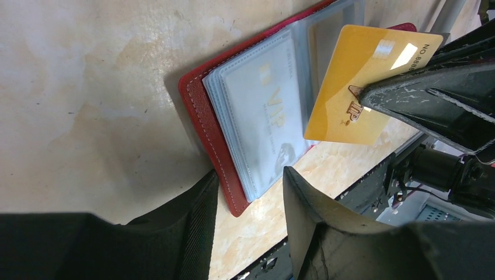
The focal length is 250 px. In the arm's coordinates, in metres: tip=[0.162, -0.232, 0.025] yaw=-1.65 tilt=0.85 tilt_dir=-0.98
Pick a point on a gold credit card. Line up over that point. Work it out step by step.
Gold credit card: pixel (377, 52)
Spot straight below the gripper: (244, 169)
Error right in the picture: about 0.063 m
Error up in the picture: about 0.066 m
Picture right, in the arm's axes = (cos(yaw), sin(yaw)) = (cos(-1.65), sin(-1.65)) = (-0.079, -0.997)
Picture up, in the arm's axes = (-sin(yaw), cos(yaw)) = (0.997, -0.079)
Move = error right * picture right + error up * picture up = 0.063 * (-0.079, -0.997) + 0.066 * (0.997, -0.079) = (0.061, -0.068) m
Target = tip + move = (0.162, -0.232) + (0.061, -0.068) = (0.223, -0.300) m
Distance to move = sqrt(0.061^2 + (-0.068)^2) = 0.091 m
Lined up already (within 0.02 m)? 0.091 >= 0.02, so no
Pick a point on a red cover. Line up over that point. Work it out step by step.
Red cover: pixel (191, 88)
Spot straight below the gripper: (244, 169)
Error right in the picture: about -0.031 m
Error up in the picture: about 0.052 m
Picture right, in the arm's axes = (cos(yaw), sin(yaw)) = (cos(-1.65), sin(-1.65)) = (-0.079, -0.997)
Picture up, in the arm's axes = (-sin(yaw), cos(yaw)) = (0.997, -0.079)
Move = error right * picture right + error up * picture up = -0.031 * (-0.079, -0.997) + 0.052 * (0.997, -0.079) = (0.054, 0.027) m
Target = tip + move = (0.162, -0.232) + (0.054, 0.027) = (0.216, -0.205) m
Distance to move = sqrt(0.054^2 + 0.027^2) = 0.060 m
Lined up already (within 0.02 m)? 0.060 >= 0.02, so no
